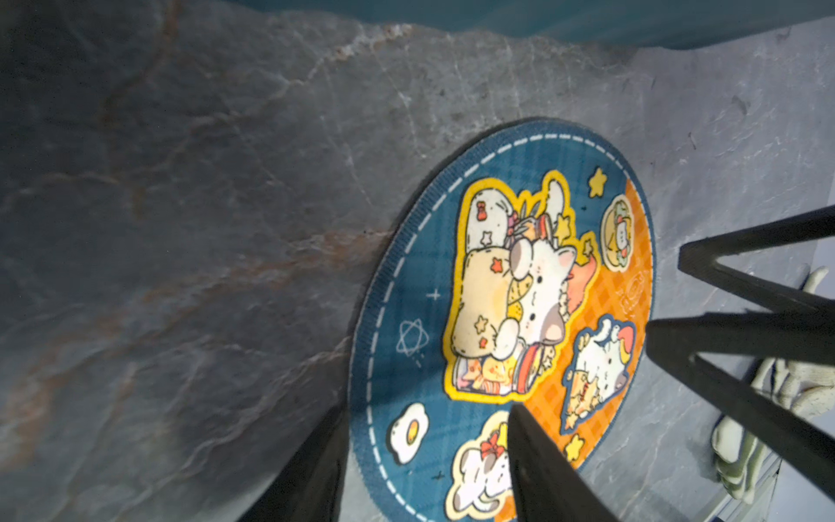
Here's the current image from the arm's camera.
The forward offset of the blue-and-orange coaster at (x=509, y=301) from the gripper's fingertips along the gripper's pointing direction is 3.5 cm.
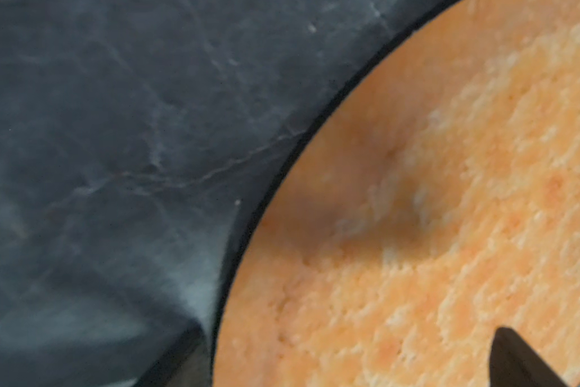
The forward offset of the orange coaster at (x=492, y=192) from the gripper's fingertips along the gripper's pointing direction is 2.4 cm.
